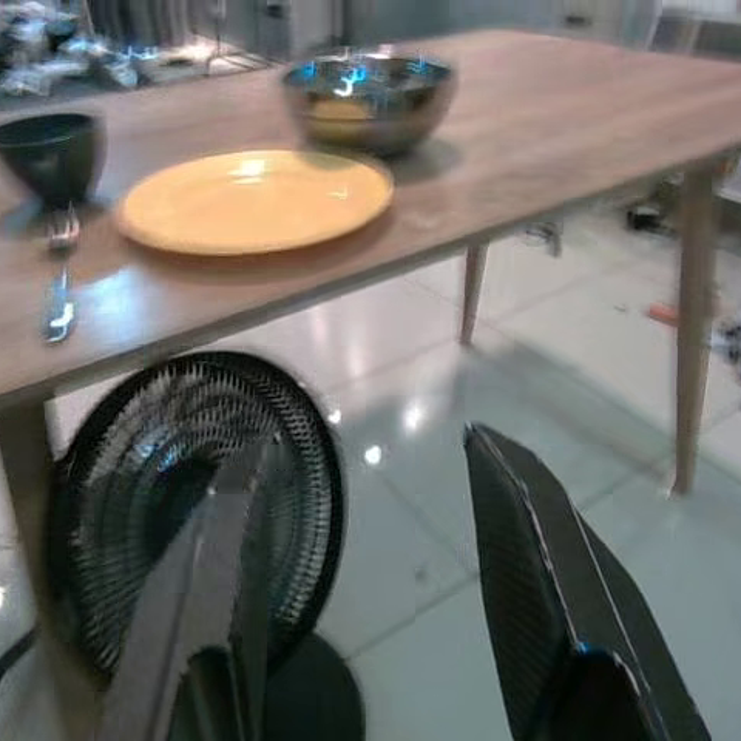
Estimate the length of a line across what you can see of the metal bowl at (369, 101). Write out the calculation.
Actual size ≈ 14.1 cm
Edges: (283, 88), (445, 113)
Size in the image = √((445 − 283)² + (113 − 88)²) = 164 px
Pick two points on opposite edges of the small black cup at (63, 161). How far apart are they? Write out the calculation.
Actual size ≈ 6.9 cm
Edges: (10, 168), (104, 156)
Size in the image = √((104 − 10)² + (168 − 156)²) = 95 px
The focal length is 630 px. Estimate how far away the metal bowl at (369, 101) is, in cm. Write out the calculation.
Depth = focal length × actual size ÷ size in the image = 630 × 14.1 ÷ 164 = 54.2 cm
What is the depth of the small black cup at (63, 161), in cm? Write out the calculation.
Depth = focal length × actual size ÷ size in the image = 630 × 6.9 ÷ 95 = 45.8 cm
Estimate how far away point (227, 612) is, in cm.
6.8
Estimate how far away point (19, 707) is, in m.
0.797
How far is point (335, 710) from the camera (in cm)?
77.3
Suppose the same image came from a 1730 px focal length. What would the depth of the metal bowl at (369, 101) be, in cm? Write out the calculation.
Depth = focal length × actual size ÷ size in the image = 1730 × 14.1 ÷ 164 = 148.7 cm
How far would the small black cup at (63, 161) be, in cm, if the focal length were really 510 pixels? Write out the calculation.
Depth = focal length × actual size ÷ size in the image = 510 × 6.9 ÷ 95 = 37.0 cm
